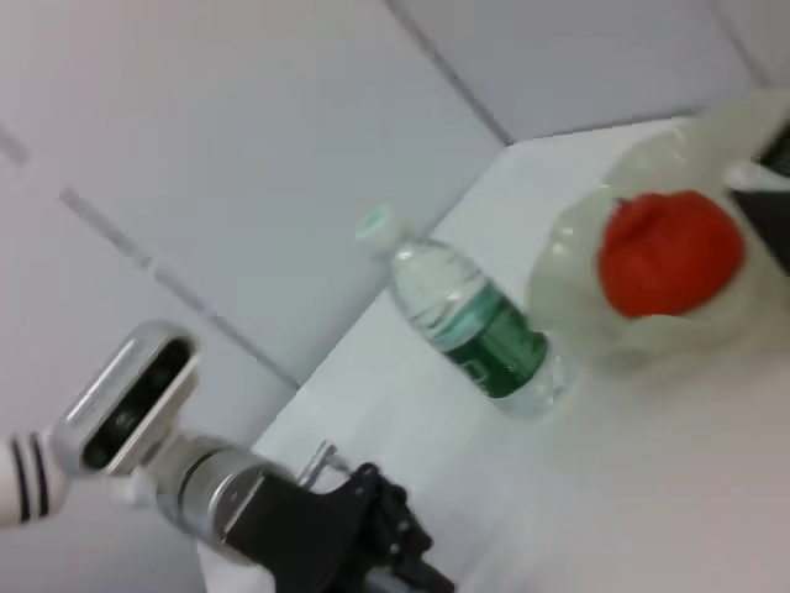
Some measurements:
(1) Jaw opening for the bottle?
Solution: About 0.057 m
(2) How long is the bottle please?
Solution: About 0.179 m
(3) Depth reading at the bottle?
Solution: About 0.477 m
